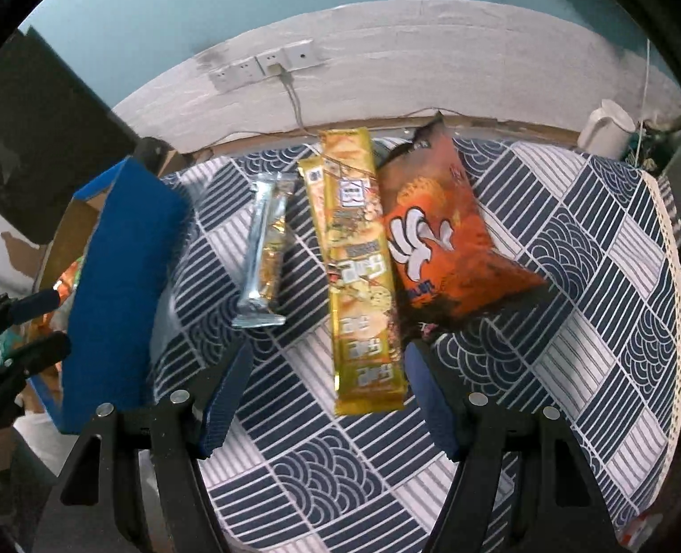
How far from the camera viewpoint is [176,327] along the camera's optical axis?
0.786 ft

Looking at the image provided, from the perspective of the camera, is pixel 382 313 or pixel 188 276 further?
pixel 188 276

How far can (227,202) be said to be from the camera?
282 mm

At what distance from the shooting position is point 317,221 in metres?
0.223

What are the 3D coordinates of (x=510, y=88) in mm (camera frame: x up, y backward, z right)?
(512, -513, 476)

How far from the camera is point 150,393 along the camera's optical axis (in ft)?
0.755

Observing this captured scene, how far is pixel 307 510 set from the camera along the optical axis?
16.3 cm

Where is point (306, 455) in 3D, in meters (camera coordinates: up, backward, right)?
(-0.147, -0.190, -0.026)

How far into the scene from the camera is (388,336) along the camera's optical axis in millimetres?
159

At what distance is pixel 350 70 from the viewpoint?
0.588 meters

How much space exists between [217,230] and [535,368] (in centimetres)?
33.2

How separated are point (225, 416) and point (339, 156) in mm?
188

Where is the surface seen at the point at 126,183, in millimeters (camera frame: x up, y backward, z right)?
(102, -220, -232)

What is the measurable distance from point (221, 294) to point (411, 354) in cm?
20.2

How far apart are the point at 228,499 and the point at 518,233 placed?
0.359m

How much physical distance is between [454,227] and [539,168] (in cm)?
14.7

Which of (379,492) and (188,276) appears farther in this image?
(188,276)

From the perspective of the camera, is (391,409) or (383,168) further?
(383,168)

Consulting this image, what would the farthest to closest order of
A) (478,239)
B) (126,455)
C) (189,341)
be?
(189,341) → (478,239) → (126,455)

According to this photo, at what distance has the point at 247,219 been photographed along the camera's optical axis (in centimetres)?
27.3

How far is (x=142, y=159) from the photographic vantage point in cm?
77.8

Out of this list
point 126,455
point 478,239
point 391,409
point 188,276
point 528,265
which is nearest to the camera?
point 126,455

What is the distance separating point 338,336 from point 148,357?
0.816 ft
